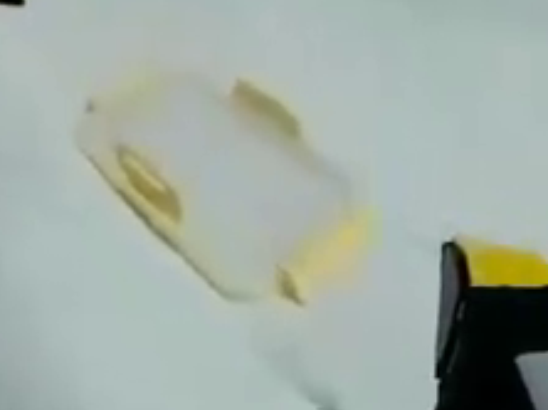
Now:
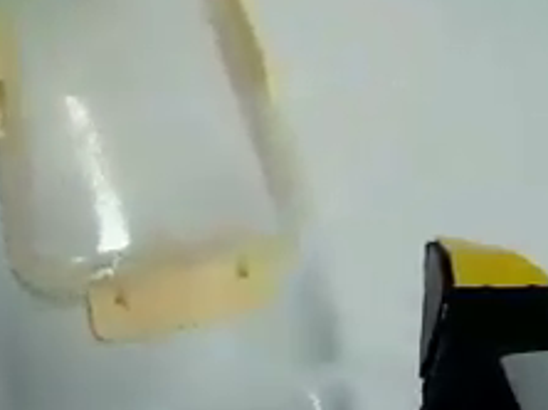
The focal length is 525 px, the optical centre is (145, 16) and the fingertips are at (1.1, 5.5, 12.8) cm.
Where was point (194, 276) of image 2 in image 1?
[322, 247]
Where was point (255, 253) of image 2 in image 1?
[346, 222]
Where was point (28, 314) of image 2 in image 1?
[238, 313]
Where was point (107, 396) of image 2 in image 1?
[320, 333]
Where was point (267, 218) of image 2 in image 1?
[339, 206]
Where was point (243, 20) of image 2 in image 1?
[270, 105]
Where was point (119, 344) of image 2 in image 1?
[307, 302]
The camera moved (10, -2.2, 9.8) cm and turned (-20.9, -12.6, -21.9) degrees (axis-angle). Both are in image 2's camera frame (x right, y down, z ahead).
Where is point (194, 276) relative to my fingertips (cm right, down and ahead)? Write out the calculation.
Same point in image 1: (322, 247)
Lens distortion: large, but it has little effect on this depth
Without the rotation = (322, 247) rotated by (20.9, 12.6, 21.9) degrees = (368, 123)
Disparity in x = 368 - 194 = 174 px
Pixels from centre = 368 - 145 = 223 px
Depth = (focal length * move right - pixels from centre * move ahead) / disparity = (525 * 10 - 223 * 9.8) / 174 = (5250 - 2185.4) / 174 = 3064.6 / 174 = 17.6 cm
Right of the camera: about 1.8 cm
Down from the camera: about 9.6 cm
Offset = (right, down, depth) - fingertips = (1.8, 9.6, 17.6) - (1.1, 5.5, 12.8) = (0.7, 4.1, 4.8) cm
Is that point where the fingertips would close? no
